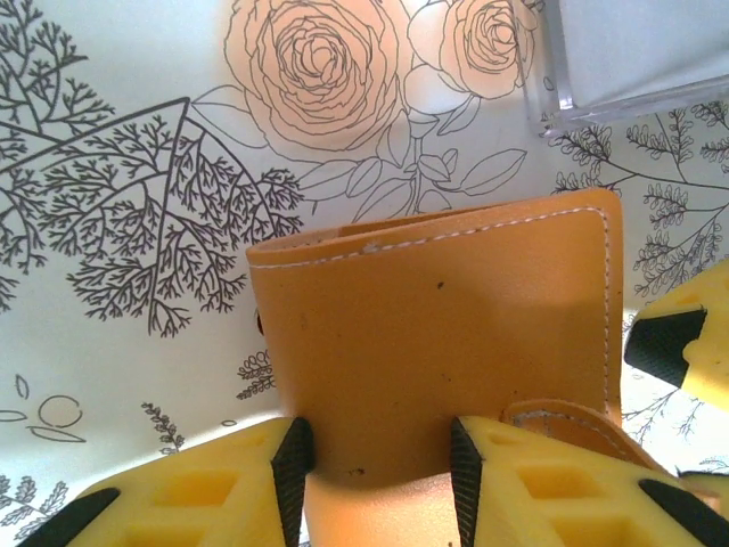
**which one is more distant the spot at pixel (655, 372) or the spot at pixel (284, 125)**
The farther one is the spot at pixel (655, 372).

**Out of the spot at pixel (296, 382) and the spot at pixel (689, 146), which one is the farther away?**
The spot at pixel (689, 146).

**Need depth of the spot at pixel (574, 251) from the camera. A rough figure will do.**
That's 9 centimeters.

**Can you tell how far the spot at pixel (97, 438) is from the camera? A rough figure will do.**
9 centimeters from the camera.

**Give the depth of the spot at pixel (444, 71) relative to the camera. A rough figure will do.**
Roughly 10 centimeters from the viewpoint.

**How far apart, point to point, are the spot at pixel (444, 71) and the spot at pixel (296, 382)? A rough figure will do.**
8 centimeters

